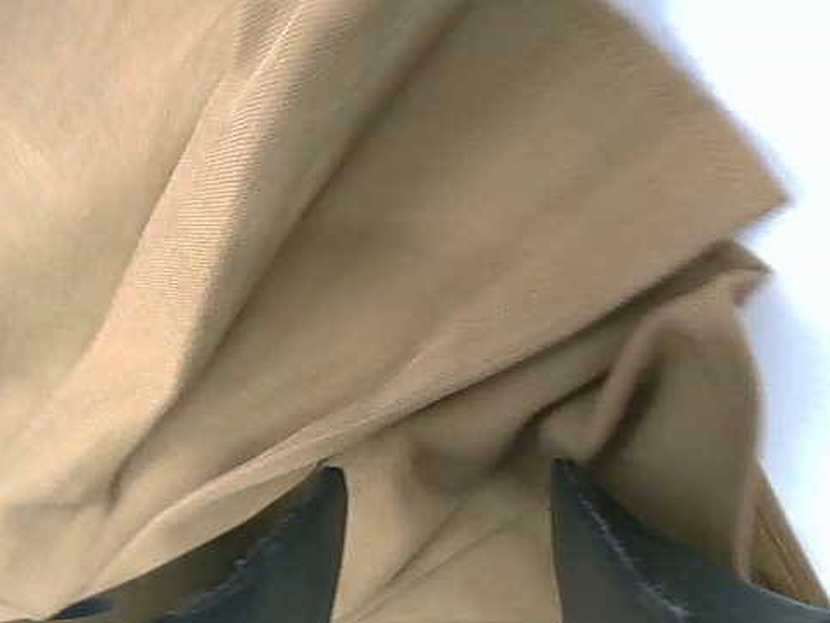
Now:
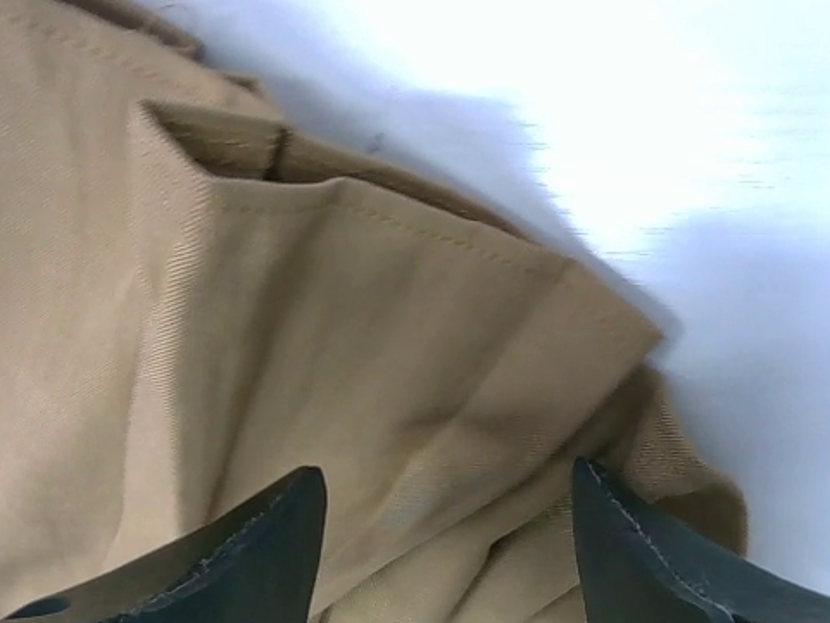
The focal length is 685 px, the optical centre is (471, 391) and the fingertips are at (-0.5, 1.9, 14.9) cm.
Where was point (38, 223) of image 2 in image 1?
out of view
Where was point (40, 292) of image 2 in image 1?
[61, 27]
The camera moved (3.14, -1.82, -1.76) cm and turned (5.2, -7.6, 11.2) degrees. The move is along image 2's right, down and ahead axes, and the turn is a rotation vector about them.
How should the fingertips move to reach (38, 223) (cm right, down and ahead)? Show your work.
Same point in image 1: out of view, so can't triangulate
Estimated depth ≈ 15.0 cm
Right of the camera = (x − centre x) × depth / focal length = (38 − 471) × 15.0 / 685 = -9.5 cm
Down from the camera = (y − centre y) × depth / focal length = (223 − 391) × 15.0 / 685 = -3.7 cm
Offset = (right, down, depth) − fingertips = (-9.5, -3.7, 15.0) − (-0.5, 1.9, 14.9) = (-9.0, -5.6, 0.1) cm
Is that point where the fingertips would close? no
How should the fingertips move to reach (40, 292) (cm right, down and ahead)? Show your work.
Same point in image 1: (61, 27)
Lens distortion: small
Without the rotation = (61, 27) rotated by (-5.2, 7.6, -11.2) degrees = (138, 193)
Parallax in y = 193 − 292 = -99 px
Pixels from centre = 193 − 391 = -198 px
Depth = (focal length × move down − pixels from centre × move ahead) / parallax = (685 × (-1.82) − (-198) × (-1.76)) / (-99) = (-1246.7 − 348.48) / (-99) = -1595.18 / (-99) = 16.1 cm
Right of the camera = (x − centre x) × depth / focal length = (40 − 471) × 16.1 / 685 = -10.1 cm
Down from the camera = (y − centre y) × depth / focal length = (292 − 391) × 16.1 / 685 = -2.3 cm
Offset = (right, down, depth) − fingertips = (-10.1, -2.3, 16.1) − (-0.5, 1.9, 14.9) = (-9.6, -4.2, 1.2) cm
Is that point where the fingertips would close? no
